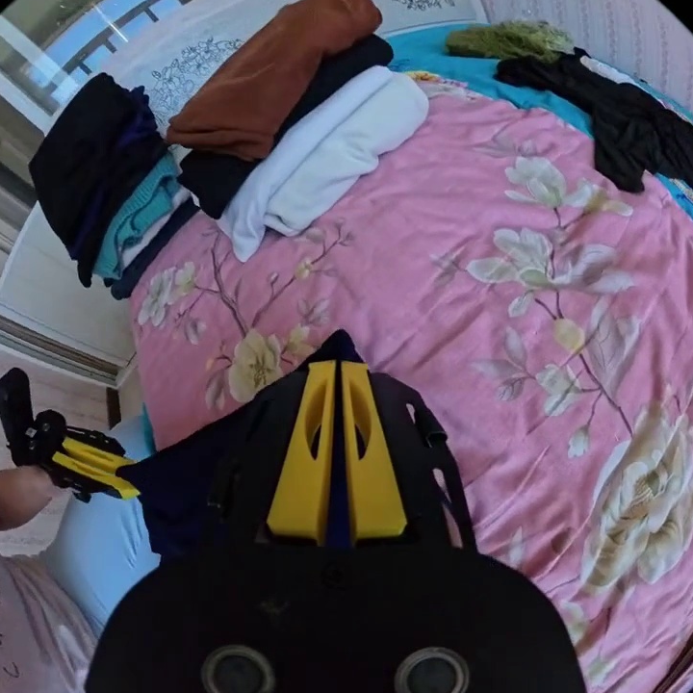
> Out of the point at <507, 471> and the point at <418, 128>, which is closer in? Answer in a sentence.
That would be the point at <507, 471>.
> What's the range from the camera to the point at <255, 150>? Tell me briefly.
Around 0.240 metres.
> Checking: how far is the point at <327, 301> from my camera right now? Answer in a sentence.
Its depth is about 0.268 metres.
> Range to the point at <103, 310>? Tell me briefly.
Approximately 0.995 metres.
